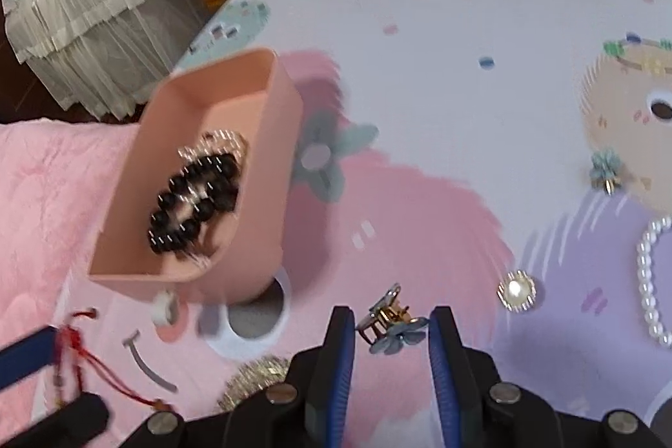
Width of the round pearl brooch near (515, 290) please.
0.020 meters
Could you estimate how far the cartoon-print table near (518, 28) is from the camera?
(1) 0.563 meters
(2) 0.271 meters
(2) 0.271 meters
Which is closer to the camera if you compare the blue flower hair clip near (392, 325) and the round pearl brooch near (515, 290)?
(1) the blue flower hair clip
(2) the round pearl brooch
(1) the blue flower hair clip
